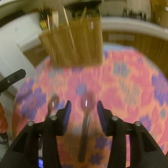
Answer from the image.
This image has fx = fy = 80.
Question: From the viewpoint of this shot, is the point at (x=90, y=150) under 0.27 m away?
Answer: yes

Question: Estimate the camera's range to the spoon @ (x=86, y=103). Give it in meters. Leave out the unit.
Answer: 0.186

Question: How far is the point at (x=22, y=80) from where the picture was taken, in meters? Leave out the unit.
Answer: 0.485

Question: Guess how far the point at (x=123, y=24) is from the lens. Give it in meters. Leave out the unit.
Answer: 0.255

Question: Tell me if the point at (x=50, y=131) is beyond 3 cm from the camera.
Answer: yes

